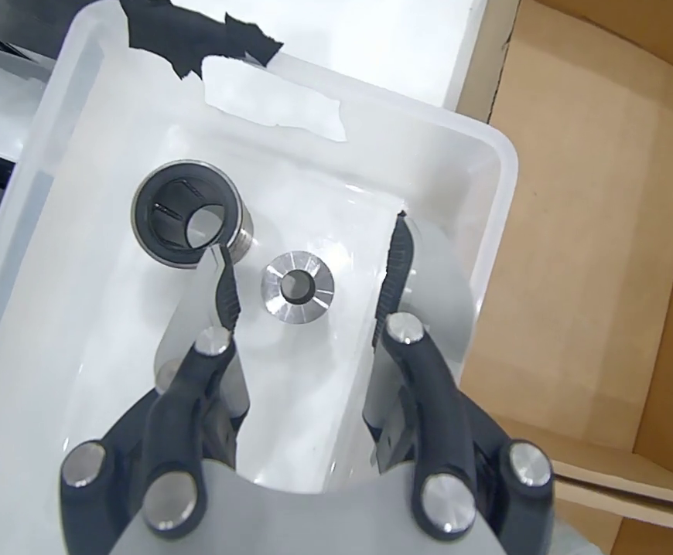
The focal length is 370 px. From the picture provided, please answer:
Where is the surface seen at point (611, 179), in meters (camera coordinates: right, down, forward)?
(0.205, -0.072, 0.268)

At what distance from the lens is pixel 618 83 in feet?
0.878

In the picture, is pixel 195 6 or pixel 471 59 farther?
pixel 471 59

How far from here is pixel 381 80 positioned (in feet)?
0.817

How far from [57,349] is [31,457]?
0.070 metres

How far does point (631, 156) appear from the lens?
270mm

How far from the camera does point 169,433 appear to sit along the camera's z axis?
69mm

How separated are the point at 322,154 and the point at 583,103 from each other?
0.208 meters

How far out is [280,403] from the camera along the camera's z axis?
242 mm

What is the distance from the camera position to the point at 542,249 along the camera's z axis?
261 millimetres

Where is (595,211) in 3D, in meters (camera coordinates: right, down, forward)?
(0.190, -0.048, 0.266)

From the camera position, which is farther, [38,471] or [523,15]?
[523,15]

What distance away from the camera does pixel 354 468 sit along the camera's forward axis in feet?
0.744

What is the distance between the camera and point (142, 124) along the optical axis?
0.227 metres

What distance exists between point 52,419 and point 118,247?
0.373 feet

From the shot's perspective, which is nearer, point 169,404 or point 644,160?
point 169,404

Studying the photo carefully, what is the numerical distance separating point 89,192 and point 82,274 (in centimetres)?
5.2

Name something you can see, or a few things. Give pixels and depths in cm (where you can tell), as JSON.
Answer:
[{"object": "clear plastic bin", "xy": [497, 178]}, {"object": "small silver cone-shaped collar", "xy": [297, 286], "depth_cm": 19.4}, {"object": "black bore", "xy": [189, 223], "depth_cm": 23.2}]
